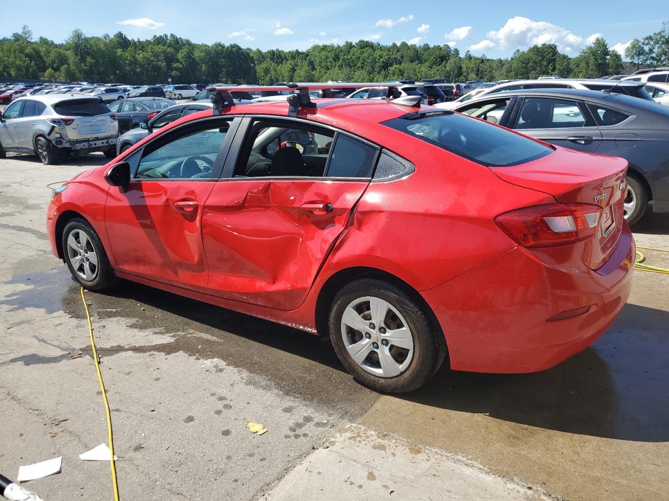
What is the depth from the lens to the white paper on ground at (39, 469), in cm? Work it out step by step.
Edges: (17, 475), (61, 464)
True size across the line of sight ≈ 22.0 cm
Size in pixels = √((61 - 17)² + (475 - 464)²) = 45 px
Focal length ≈ 570 px
Depth = focal length · true size / size in pixels = 570 · 22.0 / 45 = 278.7 cm
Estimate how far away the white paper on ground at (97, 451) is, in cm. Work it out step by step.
Edges: (78, 457), (110, 457)
True size across the line of sight ≈ 16.0 cm
Size in pixels = 110 - 78 = 32 px
Depth = focal length · true size / size in pixels = 570 · 16.0 / 32 = 285.0 cm
